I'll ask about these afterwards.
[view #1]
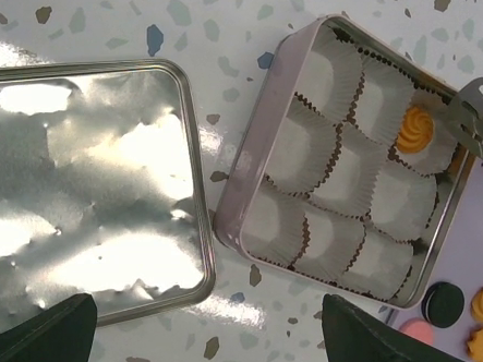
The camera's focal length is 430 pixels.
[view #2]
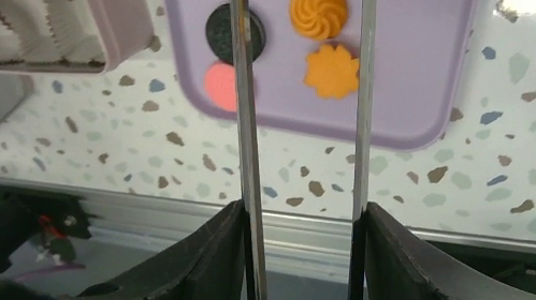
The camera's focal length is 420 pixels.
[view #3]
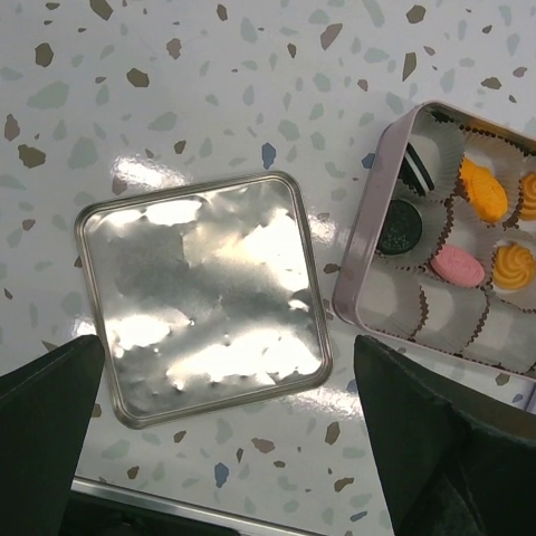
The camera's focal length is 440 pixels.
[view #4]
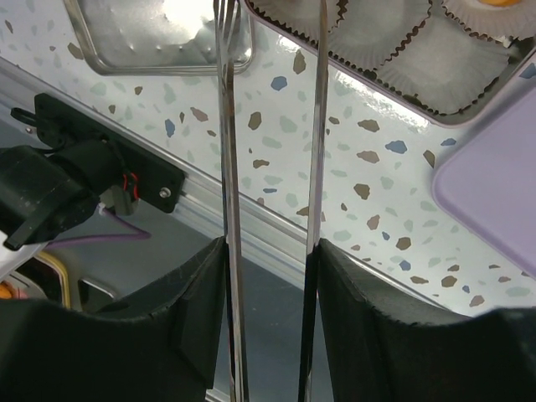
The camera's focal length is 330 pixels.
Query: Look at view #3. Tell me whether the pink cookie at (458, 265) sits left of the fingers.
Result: nope
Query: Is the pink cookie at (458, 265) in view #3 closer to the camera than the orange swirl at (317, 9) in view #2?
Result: nope
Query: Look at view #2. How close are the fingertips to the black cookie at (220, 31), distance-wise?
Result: 212 millimetres
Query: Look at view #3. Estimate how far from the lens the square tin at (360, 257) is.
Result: 340 millimetres
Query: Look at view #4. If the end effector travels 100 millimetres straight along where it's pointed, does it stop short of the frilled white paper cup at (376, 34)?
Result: yep
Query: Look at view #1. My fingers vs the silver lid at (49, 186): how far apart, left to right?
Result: left by 117 millimetres
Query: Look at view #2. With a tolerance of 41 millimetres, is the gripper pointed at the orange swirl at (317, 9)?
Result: yep
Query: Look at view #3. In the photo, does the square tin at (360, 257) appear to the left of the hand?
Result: nope
